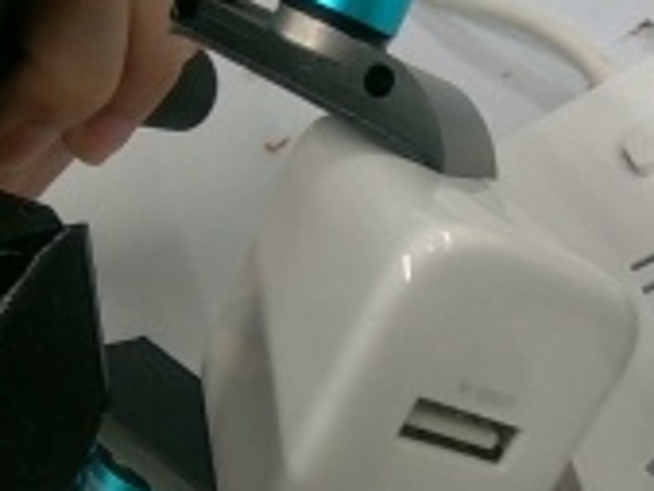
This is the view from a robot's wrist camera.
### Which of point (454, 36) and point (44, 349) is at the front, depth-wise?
Closer: point (44, 349)

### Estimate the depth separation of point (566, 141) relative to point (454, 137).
Point (566, 141) sits 11.1 cm further back.

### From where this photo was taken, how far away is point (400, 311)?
Looks like 7.7 cm.

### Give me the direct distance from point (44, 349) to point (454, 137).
roughly 5.1 cm

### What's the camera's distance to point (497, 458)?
8.3 cm.

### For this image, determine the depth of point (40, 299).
That's 9.0 cm.

